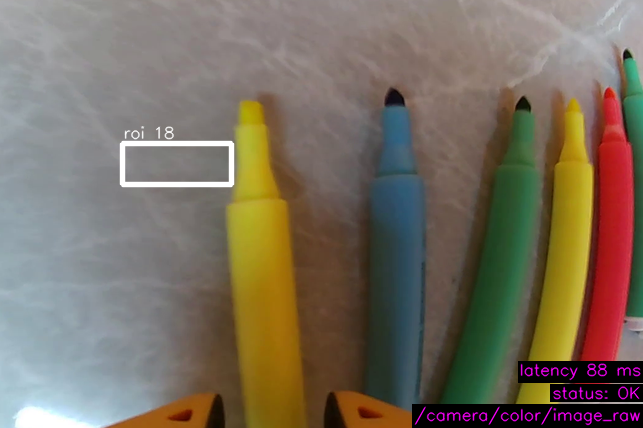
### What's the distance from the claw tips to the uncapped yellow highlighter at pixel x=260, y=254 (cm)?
Something like 3.6 cm.

